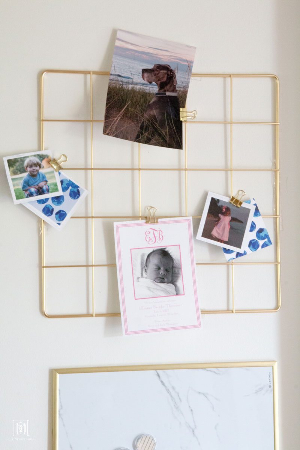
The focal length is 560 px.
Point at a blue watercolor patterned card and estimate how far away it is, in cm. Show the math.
Location: (59, 203)
Edges: (41, 217), (80, 186)
Apparent size = sqrt((80 - 41)^2 + (217 - 186)^2) = 50 px
Physical size ≈ 7.9 cm
Depth = focal length * physical size / apparent size = 560 * 7.9 / 50 = 88.5 cm
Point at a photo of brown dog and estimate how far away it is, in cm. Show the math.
Location: (148, 90)
Edges: (143, 143), (151, 38)
Apparent size = sqrt((151 - 143)^2 + (143 - 38)^2) = 105 px
Physical size ≈ 16.8 cm
Depth = focal length * physical size / apparent size = 560 * 16.8 / 105 = 89.6 cm
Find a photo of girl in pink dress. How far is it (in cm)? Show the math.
Location: (225, 222)
Edges: (205, 201), (245, 244)
Apparent size = sqrt((245 - 205)^2 + (244 - 201)^2) = 59 px
Physical size ≈ 9.6 cm
Depth = focal length * physical size / apparent size = 560 * 9.6 / 59 = 91.1 cm
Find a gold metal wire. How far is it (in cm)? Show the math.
Location: (185, 190)
Edges: (42, 231), (277, 154)
Apparent size = sqrt((277 - 42)^2 + (231 - 154)^2) = 247 px
Physical size ≈ 40.6 cm
Depth = focal length * physical size / apparent size = 560 * 40.6 / 247 = 92.0 cm
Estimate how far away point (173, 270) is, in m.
0.913
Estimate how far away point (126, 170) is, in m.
0.922
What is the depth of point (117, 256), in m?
0.905
